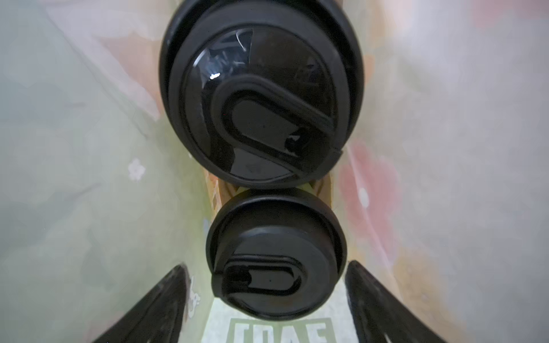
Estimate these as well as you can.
The image puts pixel (150, 326) at a depth of 68 mm.
Along the camera's viewing axis, pixel (271, 314) is 114 mm out.
From where the picture was taken, pixel (261, 279) is about 105 mm away.
Pixel (264, 287) appears at a camera distance of 107 mm.
The distance of pixel (367, 279) from pixel (271, 314) is about 65 mm.
The direct distance between pixel (228, 289) and pixel (150, 326) works out to 45 mm.
